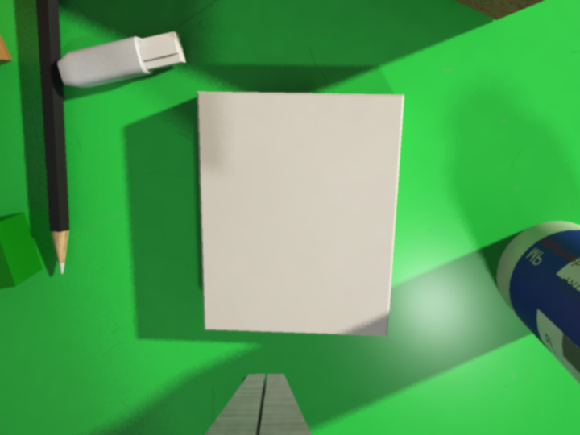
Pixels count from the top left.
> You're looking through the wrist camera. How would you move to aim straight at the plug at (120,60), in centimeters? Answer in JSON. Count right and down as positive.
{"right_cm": -6.5, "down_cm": -8.3}
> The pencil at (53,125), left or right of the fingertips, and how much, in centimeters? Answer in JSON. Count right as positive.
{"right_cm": -9.8}
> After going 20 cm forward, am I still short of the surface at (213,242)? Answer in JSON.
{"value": false}
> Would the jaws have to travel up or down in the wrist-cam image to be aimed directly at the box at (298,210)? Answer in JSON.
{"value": "up"}
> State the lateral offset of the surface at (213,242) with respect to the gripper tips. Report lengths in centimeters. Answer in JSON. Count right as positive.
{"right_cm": -2.9}
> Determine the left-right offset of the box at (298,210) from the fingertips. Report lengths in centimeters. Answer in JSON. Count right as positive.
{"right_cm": 0.6}
